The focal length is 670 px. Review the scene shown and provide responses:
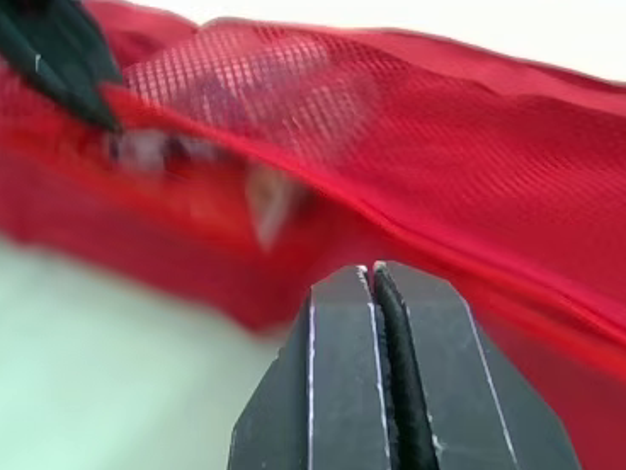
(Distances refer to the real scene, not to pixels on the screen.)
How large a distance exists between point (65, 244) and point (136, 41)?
0.113 meters

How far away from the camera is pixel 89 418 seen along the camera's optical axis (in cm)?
18.8

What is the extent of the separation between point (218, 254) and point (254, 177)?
0.032 m

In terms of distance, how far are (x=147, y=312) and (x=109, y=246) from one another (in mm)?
31

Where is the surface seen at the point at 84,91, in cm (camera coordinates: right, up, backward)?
(-8.5, 5.3, -24.7)

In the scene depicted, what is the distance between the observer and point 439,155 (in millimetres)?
233

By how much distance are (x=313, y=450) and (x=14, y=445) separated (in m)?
0.152

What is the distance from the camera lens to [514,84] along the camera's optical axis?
254 mm

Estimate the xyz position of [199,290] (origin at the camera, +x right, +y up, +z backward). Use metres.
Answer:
(-0.037, -0.018, -0.219)

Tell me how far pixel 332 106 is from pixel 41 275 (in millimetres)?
121

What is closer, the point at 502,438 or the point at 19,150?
the point at 502,438

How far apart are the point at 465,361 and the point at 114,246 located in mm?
182

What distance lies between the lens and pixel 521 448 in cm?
6.1

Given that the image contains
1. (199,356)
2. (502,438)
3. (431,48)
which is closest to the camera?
(502,438)

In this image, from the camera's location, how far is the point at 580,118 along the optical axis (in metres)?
0.236

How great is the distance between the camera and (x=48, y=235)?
9.29 inches

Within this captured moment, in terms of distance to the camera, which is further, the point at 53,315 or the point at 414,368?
the point at 53,315

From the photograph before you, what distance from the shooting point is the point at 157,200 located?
0.768 feet

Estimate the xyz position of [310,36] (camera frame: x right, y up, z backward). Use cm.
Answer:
(-0.1, 8.2, -27.8)

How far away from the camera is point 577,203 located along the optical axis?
0.212 metres

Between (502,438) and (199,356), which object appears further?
(199,356)

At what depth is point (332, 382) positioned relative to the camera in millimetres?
67

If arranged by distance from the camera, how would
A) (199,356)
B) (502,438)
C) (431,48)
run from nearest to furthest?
(502,438) → (199,356) → (431,48)
